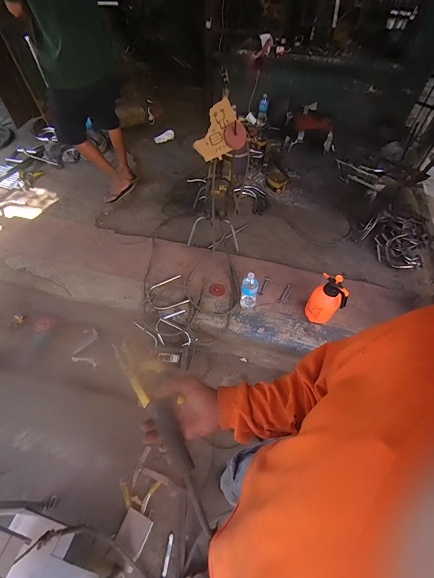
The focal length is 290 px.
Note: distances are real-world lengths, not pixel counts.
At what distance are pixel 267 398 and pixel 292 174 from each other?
2.200 meters

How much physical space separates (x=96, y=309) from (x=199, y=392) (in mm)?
1272

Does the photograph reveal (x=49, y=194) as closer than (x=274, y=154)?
Yes

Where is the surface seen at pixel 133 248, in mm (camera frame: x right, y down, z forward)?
(-495, -240, 1740)

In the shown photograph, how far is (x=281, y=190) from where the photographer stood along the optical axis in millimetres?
2122

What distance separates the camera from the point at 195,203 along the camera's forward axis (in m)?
1.987

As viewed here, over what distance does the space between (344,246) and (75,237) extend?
1.680 metres

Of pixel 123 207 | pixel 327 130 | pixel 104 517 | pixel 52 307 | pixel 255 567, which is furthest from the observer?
pixel 327 130

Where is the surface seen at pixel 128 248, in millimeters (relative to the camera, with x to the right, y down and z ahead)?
(-523, -241, 1742)

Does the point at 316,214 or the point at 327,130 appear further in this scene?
the point at 327,130

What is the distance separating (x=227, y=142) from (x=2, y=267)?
1.433 meters

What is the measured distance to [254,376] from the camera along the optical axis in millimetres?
1510

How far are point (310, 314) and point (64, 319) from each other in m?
1.277

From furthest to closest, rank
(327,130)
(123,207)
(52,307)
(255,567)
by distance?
1. (327,130)
2. (123,207)
3. (52,307)
4. (255,567)

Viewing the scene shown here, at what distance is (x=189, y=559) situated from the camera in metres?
1.007

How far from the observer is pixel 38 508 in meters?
1.035

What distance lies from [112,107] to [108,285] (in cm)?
114.8

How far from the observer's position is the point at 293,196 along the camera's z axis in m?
2.128

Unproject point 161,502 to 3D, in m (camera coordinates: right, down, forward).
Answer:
(-0.214, 0.820, 1.123)

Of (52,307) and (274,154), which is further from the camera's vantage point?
(274,154)

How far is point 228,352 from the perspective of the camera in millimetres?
1514

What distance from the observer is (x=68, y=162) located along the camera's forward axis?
2.226 m

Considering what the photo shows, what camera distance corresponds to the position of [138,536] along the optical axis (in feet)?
3.425
